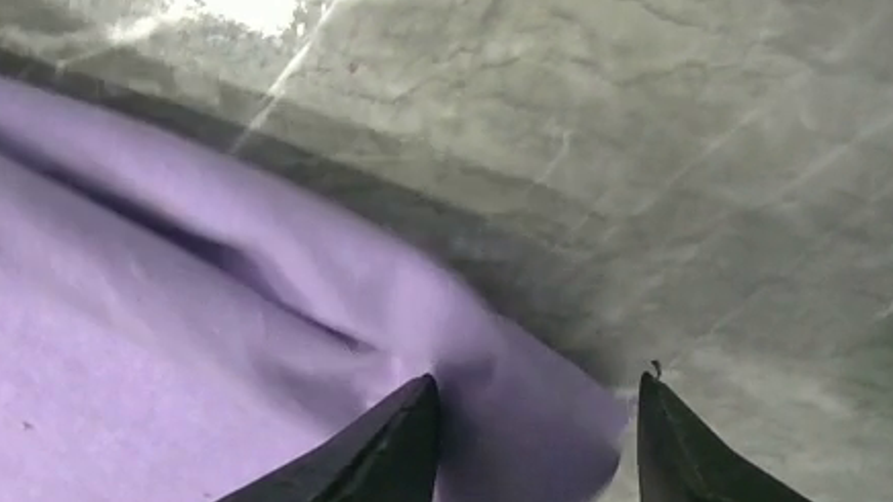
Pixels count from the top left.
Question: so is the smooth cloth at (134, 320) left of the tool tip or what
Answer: Yes.

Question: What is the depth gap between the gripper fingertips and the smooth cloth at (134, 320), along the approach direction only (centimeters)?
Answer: About 1.8 cm, forward only.

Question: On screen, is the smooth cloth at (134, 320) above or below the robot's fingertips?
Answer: The smooth cloth at (134, 320) appears above the robot's fingertips in the image.

